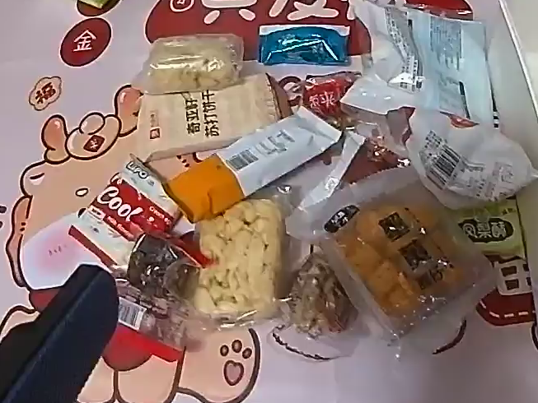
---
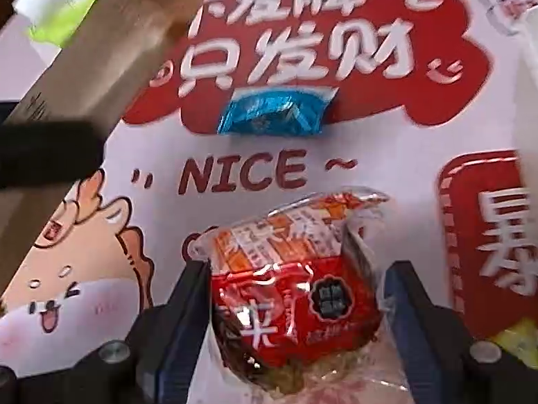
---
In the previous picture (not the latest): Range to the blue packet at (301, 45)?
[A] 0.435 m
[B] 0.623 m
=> [A] 0.435 m
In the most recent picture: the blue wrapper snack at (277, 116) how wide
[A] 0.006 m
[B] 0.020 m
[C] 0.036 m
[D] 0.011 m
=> [C] 0.036 m
